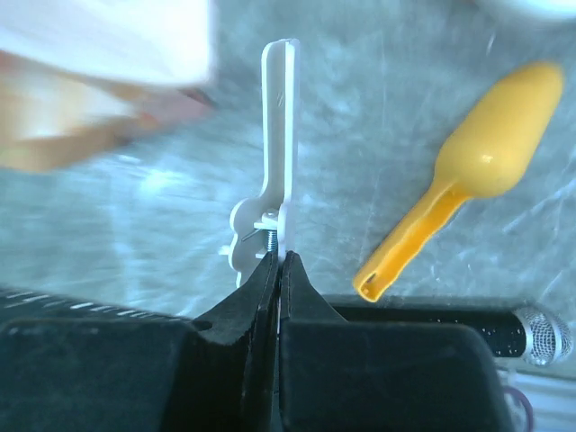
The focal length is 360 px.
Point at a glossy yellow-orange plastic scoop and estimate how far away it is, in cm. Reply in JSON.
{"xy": [484, 157], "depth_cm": 25.2}
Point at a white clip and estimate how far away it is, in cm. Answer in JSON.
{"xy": [261, 220], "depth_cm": 14.1}
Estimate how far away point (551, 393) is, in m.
0.370
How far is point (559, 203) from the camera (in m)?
0.308
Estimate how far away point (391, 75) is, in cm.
26.9
